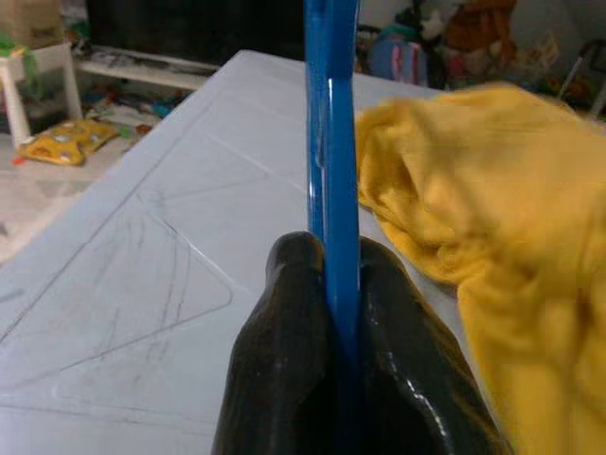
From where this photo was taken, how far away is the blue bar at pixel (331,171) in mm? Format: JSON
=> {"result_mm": 77}
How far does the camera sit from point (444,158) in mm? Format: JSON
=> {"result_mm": 244}
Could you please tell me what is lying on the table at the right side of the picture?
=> A crumpled yellow cloth
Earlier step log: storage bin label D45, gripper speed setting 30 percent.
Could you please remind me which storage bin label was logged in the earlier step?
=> The storage bin label logged was D45.
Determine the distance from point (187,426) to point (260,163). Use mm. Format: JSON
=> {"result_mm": 240}
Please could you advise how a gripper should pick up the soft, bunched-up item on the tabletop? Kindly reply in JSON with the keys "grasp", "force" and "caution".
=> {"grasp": "pinch a raised fold", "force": "gentle but firm", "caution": "lift slowly so the fabric does not snag or drag"}
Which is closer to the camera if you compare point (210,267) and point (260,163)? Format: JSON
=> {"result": "point (210,267)"}
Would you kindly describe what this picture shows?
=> A dark gripper holds or sits behind an upright blue object over a scuffed pale tabletop, with bunched fabric to one side and a cluttered room in the background.
